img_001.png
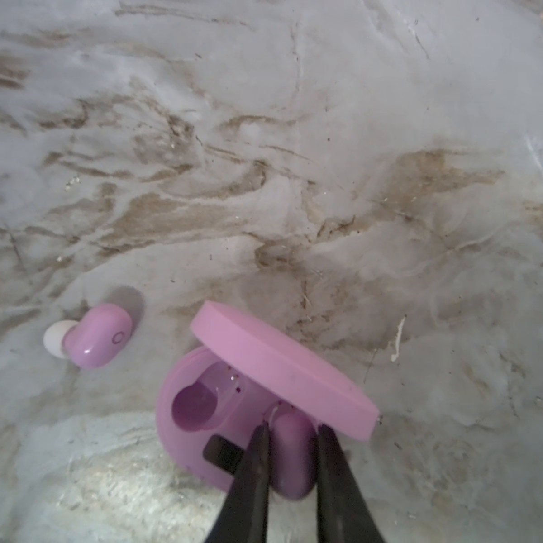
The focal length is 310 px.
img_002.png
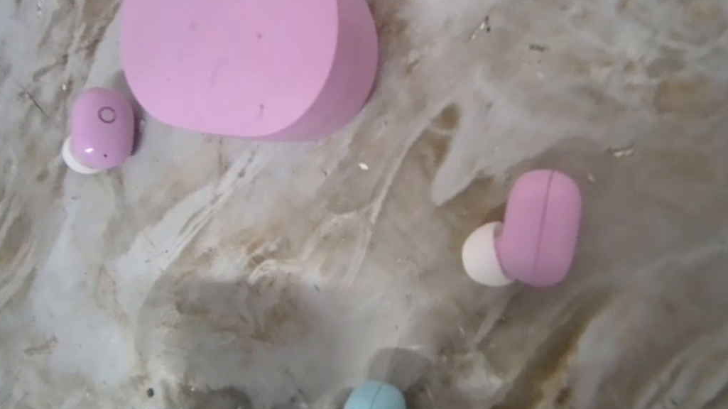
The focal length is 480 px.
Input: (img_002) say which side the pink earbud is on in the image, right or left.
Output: right
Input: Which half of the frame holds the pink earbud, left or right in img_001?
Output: left
